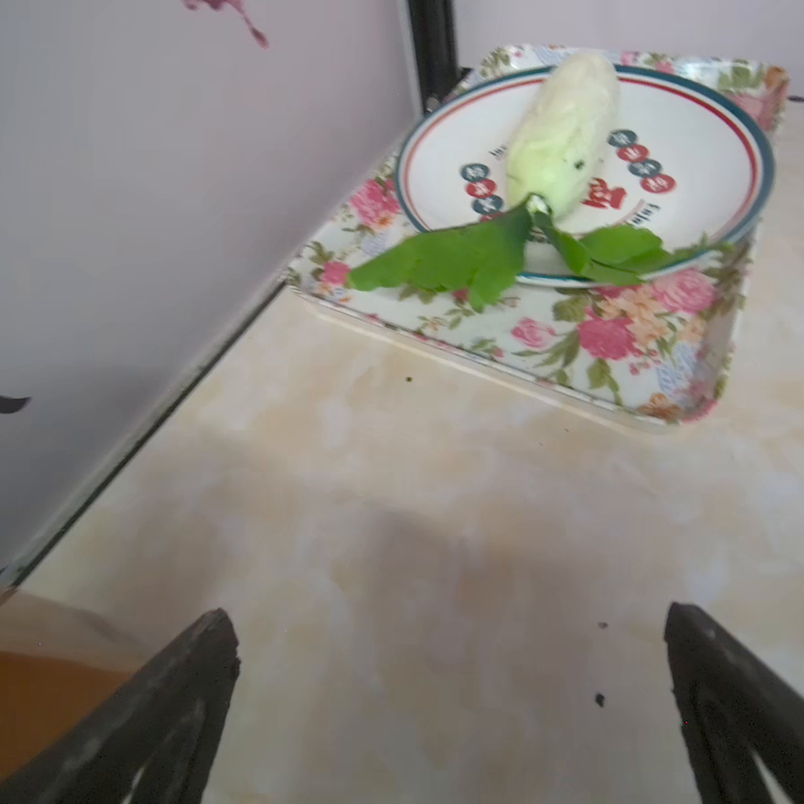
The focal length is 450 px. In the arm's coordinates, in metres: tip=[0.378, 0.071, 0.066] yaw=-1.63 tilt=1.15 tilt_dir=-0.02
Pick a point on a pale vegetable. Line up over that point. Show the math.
Pale vegetable: at (560, 138)
Spot straight below the gripper: (459, 680)
Offset right in the image ≈ 0.060 m
Offset up in the image ≈ 0.205 m
Image right, in the arm's axes = (cos(yaw), sin(yaw)) = (cos(-1.63), sin(-1.63)) = (-0.059, -0.998)
Image up, in the arm's axes = (-sin(yaw), cos(yaw)) = (0.998, -0.059)
Move = offset right · image right + offset up · image up = 0.060 · (-0.059, -0.998) + 0.205 · (0.998, -0.059) = (0.201, -0.072) m
New position = tip + move = (0.378, 0.071) + (0.201, -0.072) = (0.579, -0.001) m
Length of the move = √(0.201² + (-0.072)²) = 0.214 m
Lined up before the move (within 0.02 m)? 0.214 ≥ 0.02, so no
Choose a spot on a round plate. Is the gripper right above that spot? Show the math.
Round plate: at (685, 171)
Spot straight below the gripper: (459, 680)
Offset right in the image ≈ 0.134 m
Offset up in the image ≈ 0.220 m
Image right, in the arm's axes = (cos(yaw), sin(yaw)) = (cos(-1.63), sin(-1.63)) = (-0.059, -0.998)
Image up, in the arm's axes = (-sin(yaw), cos(yaw)) = (0.998, -0.059)
Move = offset right · image right + offset up · image up = 0.134 · (-0.059, -0.998) + 0.220 · (0.998, -0.059) = (0.212, -0.147) m
New position = tip + move = (0.378, 0.071) + (0.212, -0.147) = (0.590, -0.076) m
Length of the move = √(0.212² + (-0.147)²) = 0.258 m
Lined up (within 0.02 m)? 0.258 ≥ 0.02, so no
